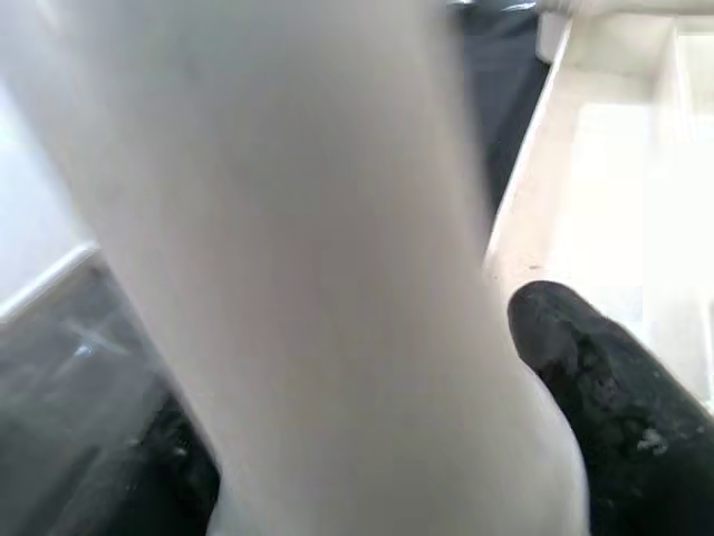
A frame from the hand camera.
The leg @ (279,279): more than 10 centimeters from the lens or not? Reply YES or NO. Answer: NO
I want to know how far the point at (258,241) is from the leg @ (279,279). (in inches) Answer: 0.3 inches
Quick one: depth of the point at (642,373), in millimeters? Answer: 64 millimeters
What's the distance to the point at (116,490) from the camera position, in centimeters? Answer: 6.2 centimeters
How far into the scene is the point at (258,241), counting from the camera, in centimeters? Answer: 6.7 centimeters
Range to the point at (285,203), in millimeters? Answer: 67 millimeters
